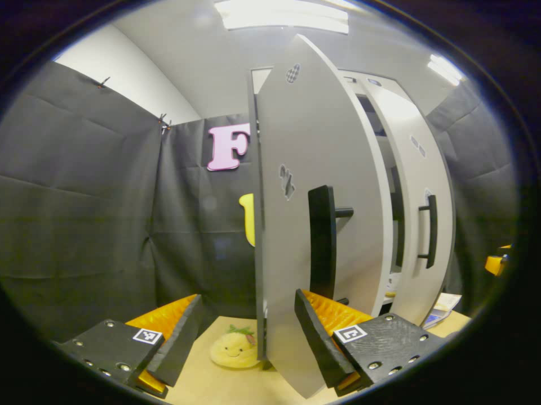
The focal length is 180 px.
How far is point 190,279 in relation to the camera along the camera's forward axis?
2.881 ft

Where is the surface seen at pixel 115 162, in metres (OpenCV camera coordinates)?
(-0.800, -0.248, 0.658)

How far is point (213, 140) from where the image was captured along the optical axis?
1085mm

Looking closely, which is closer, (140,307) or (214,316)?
(140,307)

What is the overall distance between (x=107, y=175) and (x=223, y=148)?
72.4 centimetres

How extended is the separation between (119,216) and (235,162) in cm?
75.5

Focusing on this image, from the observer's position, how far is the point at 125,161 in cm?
73.8

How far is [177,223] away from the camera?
94.8 cm

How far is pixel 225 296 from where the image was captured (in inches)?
34.60

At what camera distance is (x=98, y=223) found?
52.8 centimetres

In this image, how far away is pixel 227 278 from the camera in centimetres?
89.9

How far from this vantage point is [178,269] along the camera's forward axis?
882mm

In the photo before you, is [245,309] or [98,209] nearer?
[98,209]

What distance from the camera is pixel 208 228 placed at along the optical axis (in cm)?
95.7

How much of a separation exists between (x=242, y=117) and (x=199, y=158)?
1.492ft

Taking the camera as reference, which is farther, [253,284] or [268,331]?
[253,284]

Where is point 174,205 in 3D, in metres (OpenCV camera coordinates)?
(-0.571, 0.021, 0.972)

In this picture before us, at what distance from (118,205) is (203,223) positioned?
497 mm

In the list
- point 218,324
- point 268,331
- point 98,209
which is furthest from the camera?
point 218,324

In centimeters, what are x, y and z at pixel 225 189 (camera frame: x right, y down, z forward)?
(-25.8, -8.8, 101.7)

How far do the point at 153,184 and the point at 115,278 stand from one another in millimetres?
689

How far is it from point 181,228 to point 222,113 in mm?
2724

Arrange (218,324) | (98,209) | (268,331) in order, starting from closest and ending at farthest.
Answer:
(268,331) < (98,209) < (218,324)
